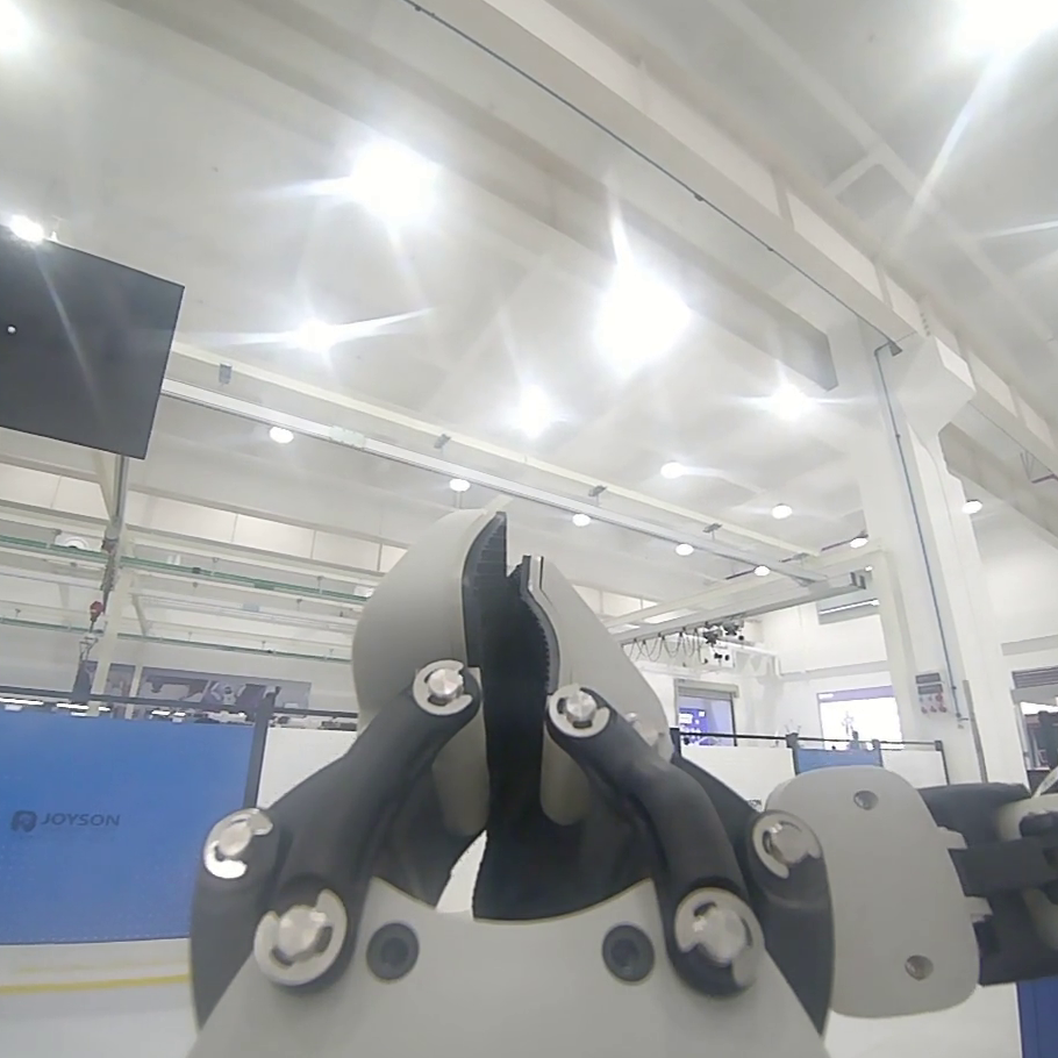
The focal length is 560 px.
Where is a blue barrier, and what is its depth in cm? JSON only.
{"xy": [8, 824], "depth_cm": 217.0}
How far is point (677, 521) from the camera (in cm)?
696.2
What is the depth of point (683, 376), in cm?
555.8
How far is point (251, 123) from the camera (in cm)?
373.2
